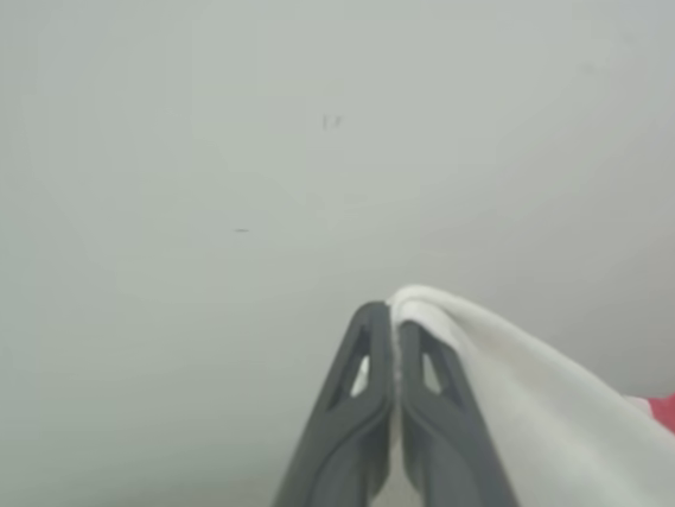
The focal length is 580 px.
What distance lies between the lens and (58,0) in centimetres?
54.4

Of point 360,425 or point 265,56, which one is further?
point 265,56

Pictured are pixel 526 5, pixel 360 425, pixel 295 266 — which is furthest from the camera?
pixel 295 266

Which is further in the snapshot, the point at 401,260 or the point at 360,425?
the point at 401,260

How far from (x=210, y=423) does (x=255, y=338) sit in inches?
4.55

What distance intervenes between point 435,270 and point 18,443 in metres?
0.498

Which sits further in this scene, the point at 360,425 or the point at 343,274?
the point at 343,274

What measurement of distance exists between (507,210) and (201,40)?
33.1 cm

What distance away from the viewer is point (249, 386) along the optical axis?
0.646m

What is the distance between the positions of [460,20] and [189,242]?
1.111ft

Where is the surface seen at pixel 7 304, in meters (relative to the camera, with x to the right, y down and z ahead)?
(-0.330, 0.052, 0.627)

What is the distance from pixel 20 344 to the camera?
64.0cm

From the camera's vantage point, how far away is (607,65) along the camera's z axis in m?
0.539

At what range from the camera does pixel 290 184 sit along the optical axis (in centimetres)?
58.3

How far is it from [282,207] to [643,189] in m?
0.373

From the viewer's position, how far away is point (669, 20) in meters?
0.525

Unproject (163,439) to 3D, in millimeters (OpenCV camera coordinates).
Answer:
(-192, 208, 668)

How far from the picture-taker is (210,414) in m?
0.658

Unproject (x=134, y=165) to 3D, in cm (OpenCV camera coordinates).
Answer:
(-18.9, -8.3, 58.3)

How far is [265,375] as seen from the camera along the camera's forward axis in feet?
2.107

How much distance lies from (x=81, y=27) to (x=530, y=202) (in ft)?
1.472

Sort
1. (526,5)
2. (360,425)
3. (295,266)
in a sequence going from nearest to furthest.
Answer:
(360,425) → (526,5) → (295,266)

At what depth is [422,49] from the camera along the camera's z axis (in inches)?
21.37
